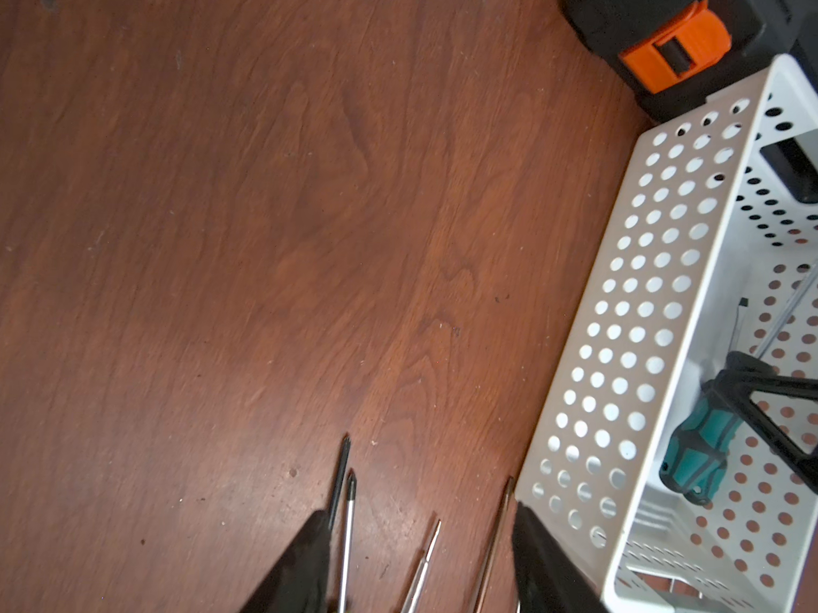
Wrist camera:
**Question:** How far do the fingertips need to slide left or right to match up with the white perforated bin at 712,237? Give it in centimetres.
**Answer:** 15.4 cm right.

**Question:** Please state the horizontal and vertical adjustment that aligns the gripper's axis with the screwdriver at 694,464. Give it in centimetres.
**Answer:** 22.1 cm right, 14.2 cm down.

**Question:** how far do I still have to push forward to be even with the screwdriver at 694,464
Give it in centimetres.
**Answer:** About 14.5 cm.

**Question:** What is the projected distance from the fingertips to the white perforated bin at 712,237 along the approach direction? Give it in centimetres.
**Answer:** About 12.4 cm.

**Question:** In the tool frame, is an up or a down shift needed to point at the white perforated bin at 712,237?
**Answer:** Up.

